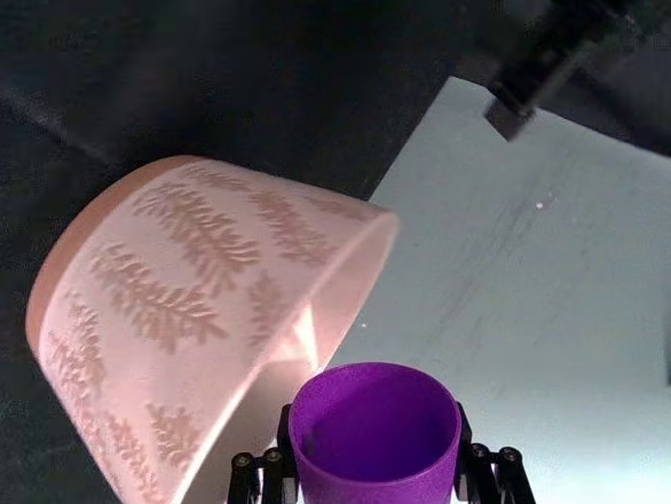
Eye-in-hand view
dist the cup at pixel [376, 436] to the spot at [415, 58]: 28.9 centimetres
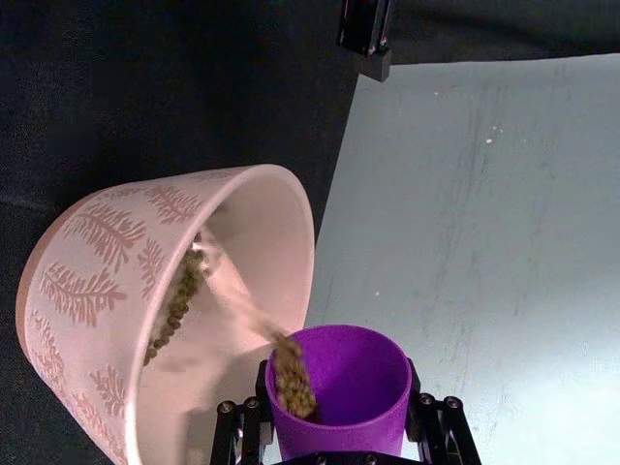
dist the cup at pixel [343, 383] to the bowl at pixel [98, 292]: 10.4 centimetres
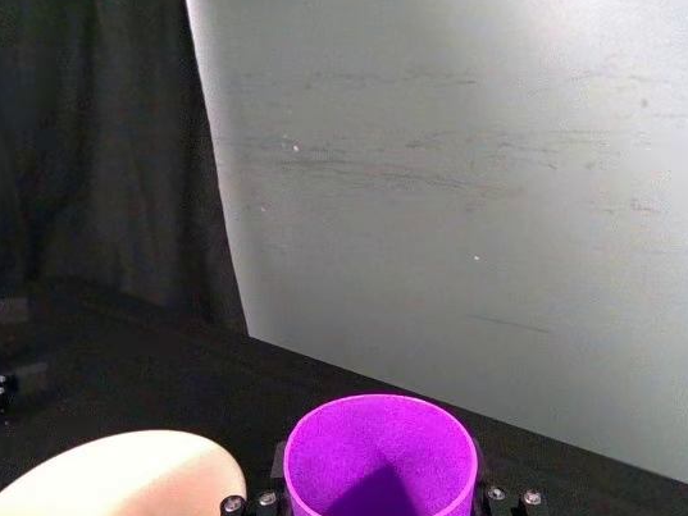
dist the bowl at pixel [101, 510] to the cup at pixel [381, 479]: 21.6 centimetres
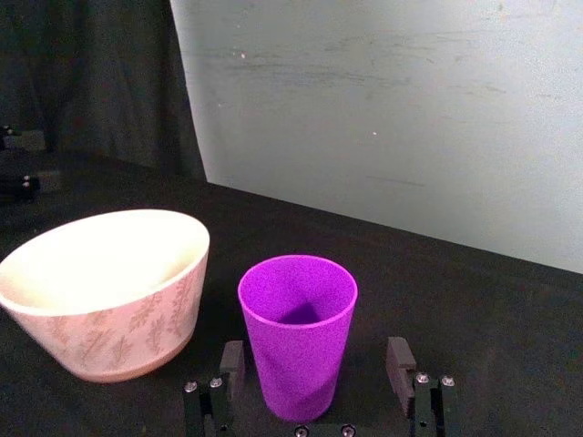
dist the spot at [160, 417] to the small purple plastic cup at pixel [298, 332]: 12.6 centimetres
